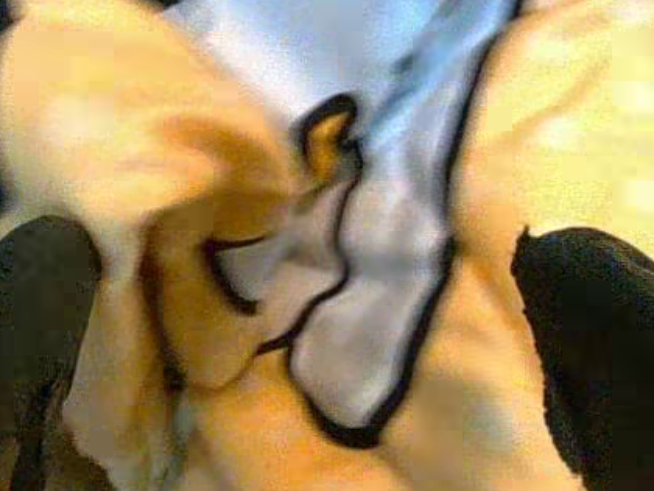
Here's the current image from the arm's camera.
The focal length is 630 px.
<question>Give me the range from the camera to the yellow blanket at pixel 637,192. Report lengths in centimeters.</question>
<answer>15.0 cm</answer>
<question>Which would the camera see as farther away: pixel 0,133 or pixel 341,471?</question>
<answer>Pixel 341,471</answer>
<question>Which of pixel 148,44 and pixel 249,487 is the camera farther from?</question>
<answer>Pixel 249,487</answer>
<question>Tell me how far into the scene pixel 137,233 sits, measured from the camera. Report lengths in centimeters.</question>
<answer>9.7 cm</answer>
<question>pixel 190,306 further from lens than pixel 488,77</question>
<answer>No</answer>
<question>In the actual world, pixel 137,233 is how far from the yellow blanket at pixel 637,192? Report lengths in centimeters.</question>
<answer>11.4 cm</answer>
